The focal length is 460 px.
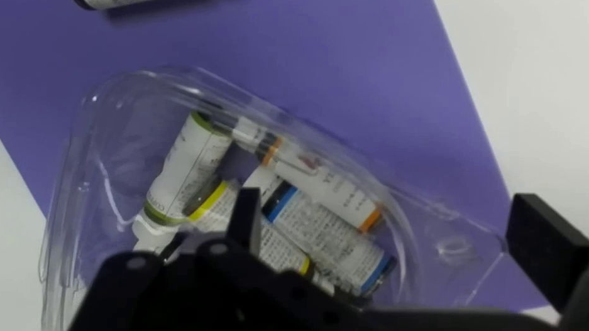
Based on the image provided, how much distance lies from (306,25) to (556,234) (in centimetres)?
13.3

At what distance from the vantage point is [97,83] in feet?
0.829

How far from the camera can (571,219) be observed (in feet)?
0.661

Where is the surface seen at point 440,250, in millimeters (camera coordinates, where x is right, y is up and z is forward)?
(50, -29, 160)

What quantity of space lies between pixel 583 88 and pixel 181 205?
0.186 m

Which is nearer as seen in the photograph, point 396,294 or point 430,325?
point 430,325

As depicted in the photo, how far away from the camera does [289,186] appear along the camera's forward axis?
0.217 m

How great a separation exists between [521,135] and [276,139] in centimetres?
10.6

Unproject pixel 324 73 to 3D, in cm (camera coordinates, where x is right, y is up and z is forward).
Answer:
(1.4, 4.3, 21.3)

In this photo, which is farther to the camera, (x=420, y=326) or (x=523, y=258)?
(x=523, y=258)

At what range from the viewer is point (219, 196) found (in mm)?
200

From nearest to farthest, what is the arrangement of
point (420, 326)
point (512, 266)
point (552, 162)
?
point (420, 326), point (552, 162), point (512, 266)

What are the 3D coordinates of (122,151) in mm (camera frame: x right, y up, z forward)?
(-84, 7, 227)

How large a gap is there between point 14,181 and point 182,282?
239 mm

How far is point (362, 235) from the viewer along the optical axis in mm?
217

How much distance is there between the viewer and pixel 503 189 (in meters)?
0.206

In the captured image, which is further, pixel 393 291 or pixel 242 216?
pixel 393 291

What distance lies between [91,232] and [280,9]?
6.17 inches

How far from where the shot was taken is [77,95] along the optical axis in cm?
25.9

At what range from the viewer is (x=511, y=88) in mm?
191

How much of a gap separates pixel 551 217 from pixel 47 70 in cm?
25.8

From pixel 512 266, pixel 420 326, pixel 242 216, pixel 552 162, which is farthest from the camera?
pixel 512 266

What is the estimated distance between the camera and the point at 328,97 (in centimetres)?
21.6
